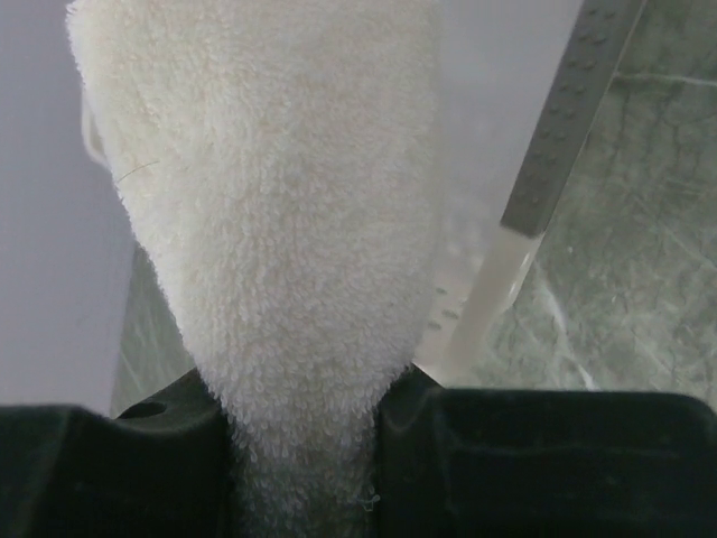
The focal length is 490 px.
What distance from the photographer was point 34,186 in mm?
368

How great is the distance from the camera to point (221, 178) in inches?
3.25

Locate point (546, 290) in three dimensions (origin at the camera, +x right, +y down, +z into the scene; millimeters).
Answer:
(88, 10, 230)

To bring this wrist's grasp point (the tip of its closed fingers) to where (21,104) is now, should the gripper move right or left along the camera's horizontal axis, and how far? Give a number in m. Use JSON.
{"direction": "left", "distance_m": 0.227}

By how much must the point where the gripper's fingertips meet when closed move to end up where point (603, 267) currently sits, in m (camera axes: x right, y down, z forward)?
(0.116, -0.019, 0.064)

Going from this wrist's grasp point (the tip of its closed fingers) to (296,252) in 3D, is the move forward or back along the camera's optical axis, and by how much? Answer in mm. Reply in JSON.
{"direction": "back", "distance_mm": 68}

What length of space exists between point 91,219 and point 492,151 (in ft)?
1.163

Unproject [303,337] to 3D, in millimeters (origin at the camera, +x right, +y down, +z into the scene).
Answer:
(-9, 12, 81)

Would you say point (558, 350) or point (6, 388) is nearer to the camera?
point (558, 350)

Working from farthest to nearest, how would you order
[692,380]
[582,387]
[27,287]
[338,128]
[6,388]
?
[6,388]
[27,287]
[582,387]
[692,380]
[338,128]

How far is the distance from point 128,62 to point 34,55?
31.2 centimetres

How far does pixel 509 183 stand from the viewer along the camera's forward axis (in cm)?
23.1

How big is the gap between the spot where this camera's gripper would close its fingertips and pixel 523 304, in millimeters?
127

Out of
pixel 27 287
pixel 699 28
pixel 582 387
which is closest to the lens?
pixel 699 28

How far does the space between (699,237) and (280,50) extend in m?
0.182

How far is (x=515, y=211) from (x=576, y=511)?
131 millimetres

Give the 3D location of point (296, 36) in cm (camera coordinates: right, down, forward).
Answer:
(-1.1, -4.0, 8.4)

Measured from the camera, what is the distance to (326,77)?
0.085 m

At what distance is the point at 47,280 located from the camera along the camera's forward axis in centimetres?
42.2

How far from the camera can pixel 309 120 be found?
0.272 feet

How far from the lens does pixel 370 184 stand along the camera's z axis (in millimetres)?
87

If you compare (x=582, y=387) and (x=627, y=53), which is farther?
(x=582, y=387)

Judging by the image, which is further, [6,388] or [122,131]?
[6,388]

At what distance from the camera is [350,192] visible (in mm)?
85

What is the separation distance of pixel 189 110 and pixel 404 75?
0.132 ft

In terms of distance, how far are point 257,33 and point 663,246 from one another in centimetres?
18.4

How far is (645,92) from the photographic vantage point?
19.3cm
